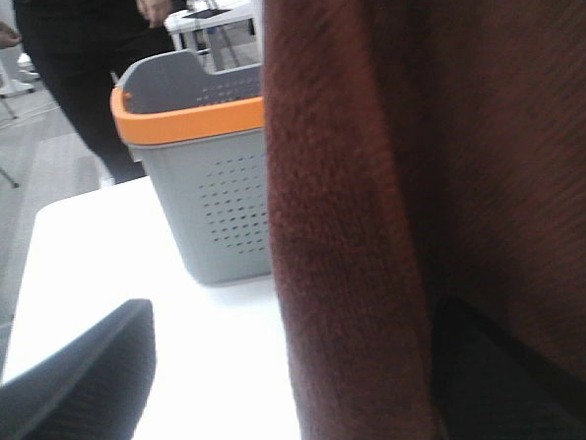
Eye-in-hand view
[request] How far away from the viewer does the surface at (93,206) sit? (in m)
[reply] approximately 0.536 meters
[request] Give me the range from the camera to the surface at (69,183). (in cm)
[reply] approximately 192.6 centimeters
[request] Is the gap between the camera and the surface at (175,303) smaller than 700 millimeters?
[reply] yes
